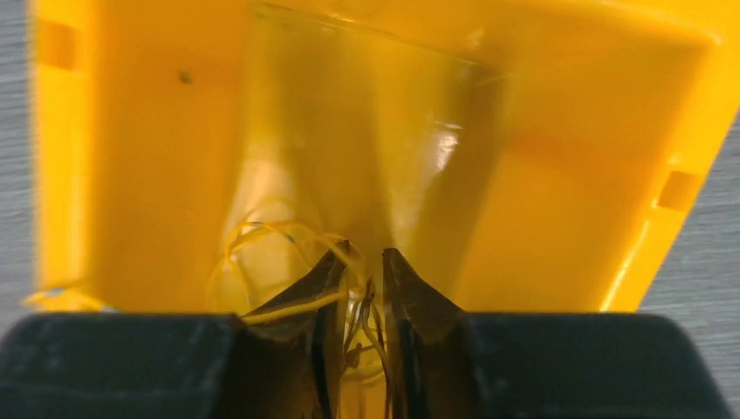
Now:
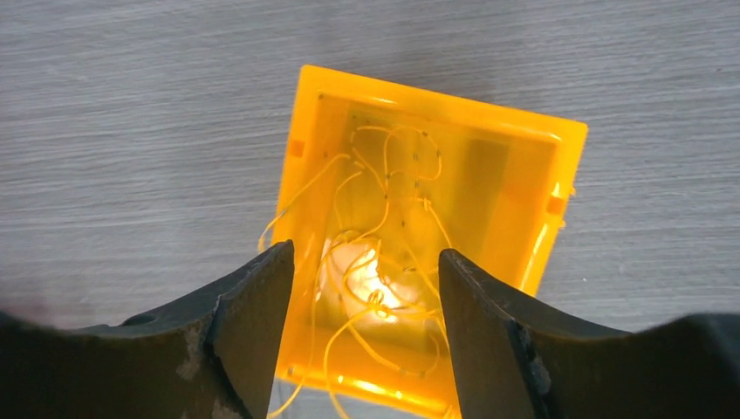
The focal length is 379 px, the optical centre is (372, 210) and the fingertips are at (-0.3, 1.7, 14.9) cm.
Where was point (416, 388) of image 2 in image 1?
out of view
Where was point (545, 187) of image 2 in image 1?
[663, 153]
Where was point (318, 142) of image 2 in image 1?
[134, 38]
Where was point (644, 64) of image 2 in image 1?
out of view
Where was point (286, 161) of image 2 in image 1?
[39, 91]
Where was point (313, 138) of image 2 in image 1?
[110, 21]
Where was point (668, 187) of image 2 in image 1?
out of view
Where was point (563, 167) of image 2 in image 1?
[713, 101]
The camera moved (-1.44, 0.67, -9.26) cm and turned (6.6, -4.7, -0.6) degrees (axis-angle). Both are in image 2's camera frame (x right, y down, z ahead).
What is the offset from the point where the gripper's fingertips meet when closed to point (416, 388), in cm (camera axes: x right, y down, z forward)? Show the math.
In image 1: out of view, so can't triangulate
Estimated depth ~ 22.0 cm
Right of the camera = (x - centre x) * depth / focal length = (416 - 372) * 22.0 / 379 = 2.6 cm
Down from the camera = (y - centre y) * depth / focal length = (388 - 210) * 22.0 / 379 = 10.3 cm
From the fingertips = (right, down, depth) - fingertips = (2.6, 10.3, 22.0) - (-0.3, 1.7, 14.9) = (2.9, 8.6, 7.1) cm
Between the fingers? no
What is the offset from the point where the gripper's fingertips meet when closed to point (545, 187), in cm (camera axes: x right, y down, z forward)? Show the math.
In image 1: (663, 153)
Lens distortion: small
With the camera's turn undone = (663, 153) rotated by (-6.6, 4.7, 0.6) degrees = (713, 198)
Parallax in x = 713 - 545 = 168 px
Pixels from centre = 713 - 372 = 341 px
Depth = (focal length * move right - pixels from centre * move ahead) / parallax = (379 * (-1.44) - 341 * (-9.26)) / 168 = (-545.76 - (-3157.66)) / 168 = 2611.9 / 168 = 15.5 cm
Right of the camera = (x - centre x) * depth / focal length = (545 - 372) * 15.5 / 379 = 7.1 cm
Down from the camera = (y - centre y) * depth / focal length = (187 - 210) * 15.5 / 379 = -0.9 cm
From the fingertips = (right, down, depth) - fingertips = (7.1, -0.9, 15.5) - (-0.3, 1.7, 14.9) = (7.4, -2.6, 0.6) cm
Between the fingers? no
